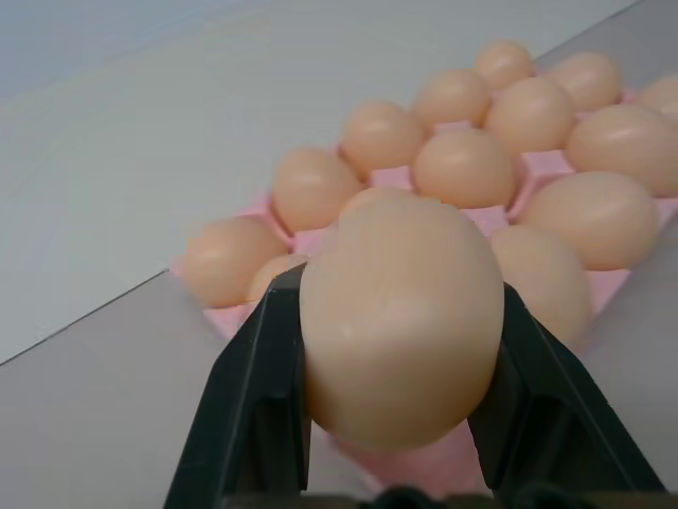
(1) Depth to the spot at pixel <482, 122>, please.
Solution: 20.4 centimetres
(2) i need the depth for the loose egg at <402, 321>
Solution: 6.3 centimetres
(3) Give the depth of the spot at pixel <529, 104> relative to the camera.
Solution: 18.7 centimetres
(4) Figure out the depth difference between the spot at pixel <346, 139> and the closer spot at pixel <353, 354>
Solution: 13.6 centimetres
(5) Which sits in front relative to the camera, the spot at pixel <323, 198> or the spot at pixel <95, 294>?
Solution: The spot at pixel <323, 198>
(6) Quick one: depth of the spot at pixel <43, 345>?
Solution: 19.0 centimetres
